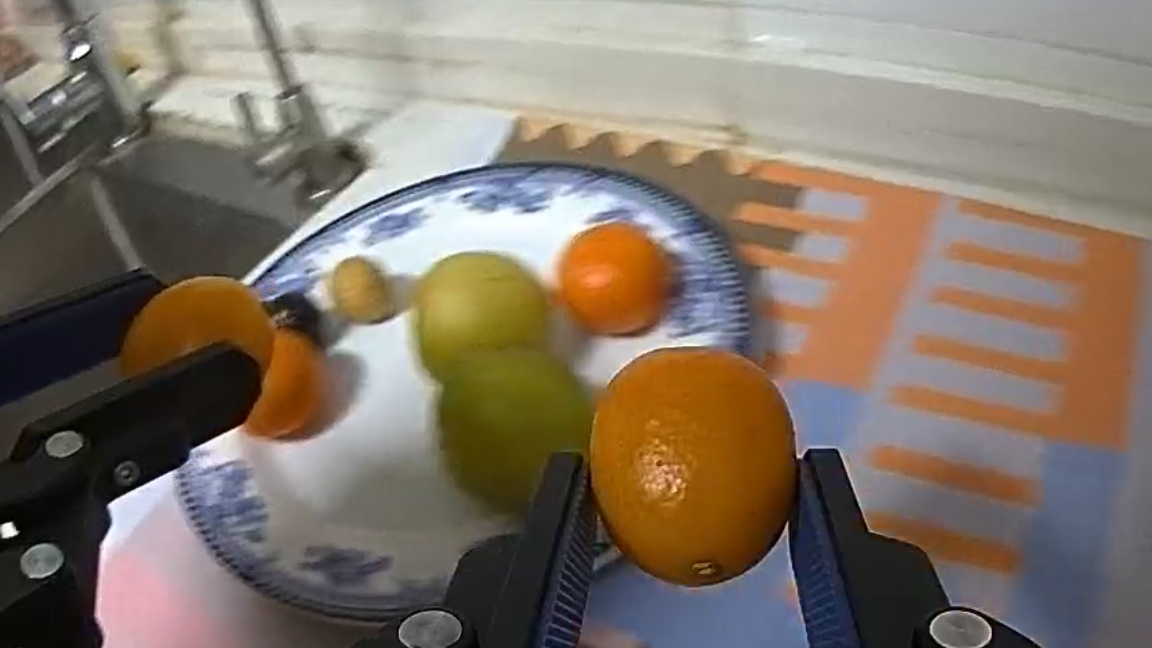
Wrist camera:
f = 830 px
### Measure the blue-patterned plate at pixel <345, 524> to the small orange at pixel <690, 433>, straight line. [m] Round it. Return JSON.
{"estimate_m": 0.18}

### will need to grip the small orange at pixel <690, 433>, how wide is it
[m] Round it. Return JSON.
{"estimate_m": 0.03}

